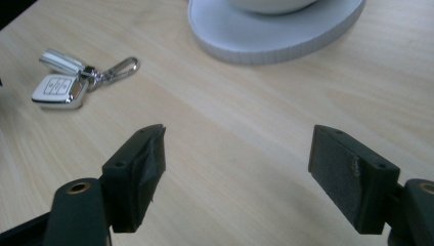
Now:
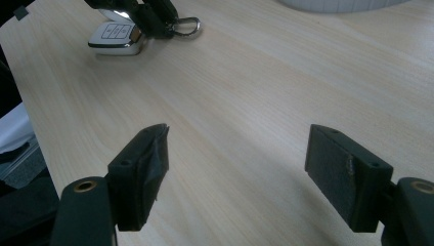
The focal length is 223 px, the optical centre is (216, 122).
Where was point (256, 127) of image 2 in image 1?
[179, 183]
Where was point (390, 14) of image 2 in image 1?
[294, 68]
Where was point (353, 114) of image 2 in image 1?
[259, 168]
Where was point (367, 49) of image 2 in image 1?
[275, 102]
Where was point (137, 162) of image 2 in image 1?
on the gripper
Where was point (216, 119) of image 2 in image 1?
hidden
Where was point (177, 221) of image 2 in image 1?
out of view
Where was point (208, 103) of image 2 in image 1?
hidden
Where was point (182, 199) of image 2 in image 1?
out of view
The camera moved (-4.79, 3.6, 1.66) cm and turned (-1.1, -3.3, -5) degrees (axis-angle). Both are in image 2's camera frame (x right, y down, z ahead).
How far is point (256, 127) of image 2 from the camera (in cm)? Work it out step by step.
In image 1: (179, 183)
Lens distortion: small
Corrected for the turn = (179, 183) rotated by (1.1, 3.3, 5) degrees = (187, 175)
Disparity in x = 187 - 256 = -69 px
Pixels from centre = 187 - 216 = -29 px
Depth = (focal length * move right - pixels from centre * move ahead) / disparity = (223 * (-4.79) - (-29) * 1.66) / (-69) = (-1068.17 - (-48.14)) / (-69) = -1020.03 / (-69) = 14.8 cm
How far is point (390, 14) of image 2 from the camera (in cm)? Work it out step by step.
In image 1: (294, 68)
Lens distortion: small
Corrected for the turn = (294, 68) rotated by (1.1, 3.3, 5) degrees = (314, 70)
Disparity in x = 314 - 390 = -76 px
Pixels from centre = 314 - 216 = 98 px
Depth = (focal length * move right - pixels from centre * move ahead) / disparity = (223 * (-4.79) - 98 * 1.66) / (-76) = (-1068.17 - 162.68) / (-76) = -1230.85 / (-76) = 16.2 cm
